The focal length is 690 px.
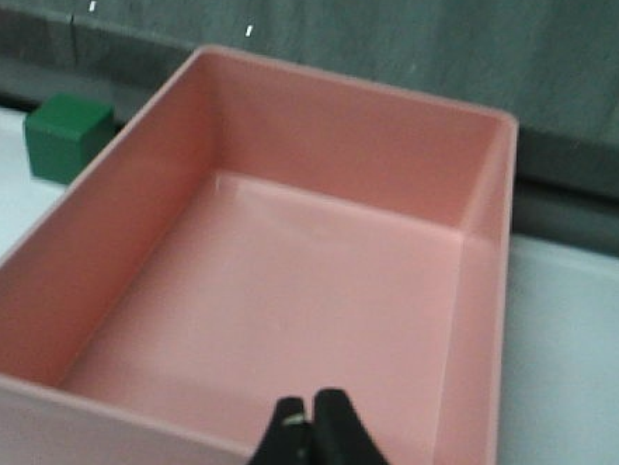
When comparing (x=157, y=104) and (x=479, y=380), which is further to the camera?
(x=157, y=104)

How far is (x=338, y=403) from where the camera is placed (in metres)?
0.106

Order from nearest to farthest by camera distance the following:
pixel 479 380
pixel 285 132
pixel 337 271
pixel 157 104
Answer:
pixel 479 380
pixel 157 104
pixel 337 271
pixel 285 132

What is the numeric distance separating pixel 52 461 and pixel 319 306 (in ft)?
0.680

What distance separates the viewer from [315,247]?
0.516 m

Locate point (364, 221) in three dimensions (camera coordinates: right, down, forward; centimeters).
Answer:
(4.3, -0.9, 54.8)

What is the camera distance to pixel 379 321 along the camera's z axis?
0.464 m

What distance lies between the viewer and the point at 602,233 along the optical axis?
21.56 inches

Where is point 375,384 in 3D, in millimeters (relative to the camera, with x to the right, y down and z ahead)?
(41, 93, 421)

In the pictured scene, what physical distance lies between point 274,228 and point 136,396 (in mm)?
182

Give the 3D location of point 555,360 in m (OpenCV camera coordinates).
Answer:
(0.163, 0.085, 0.460)

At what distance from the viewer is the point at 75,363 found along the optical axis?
1.327 feet

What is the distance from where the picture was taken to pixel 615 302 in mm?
513

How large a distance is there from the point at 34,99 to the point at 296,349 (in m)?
0.340

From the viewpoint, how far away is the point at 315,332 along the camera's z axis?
449mm

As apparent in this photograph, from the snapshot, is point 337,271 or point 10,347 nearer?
point 10,347

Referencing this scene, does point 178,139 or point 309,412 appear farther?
point 178,139

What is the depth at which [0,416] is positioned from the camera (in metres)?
0.294

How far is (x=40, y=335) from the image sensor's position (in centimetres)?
36.5

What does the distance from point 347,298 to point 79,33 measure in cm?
29.2

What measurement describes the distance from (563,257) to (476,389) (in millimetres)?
255

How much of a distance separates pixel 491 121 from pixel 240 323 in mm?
228

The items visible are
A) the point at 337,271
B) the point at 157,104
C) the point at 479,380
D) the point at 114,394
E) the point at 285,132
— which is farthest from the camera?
the point at 285,132
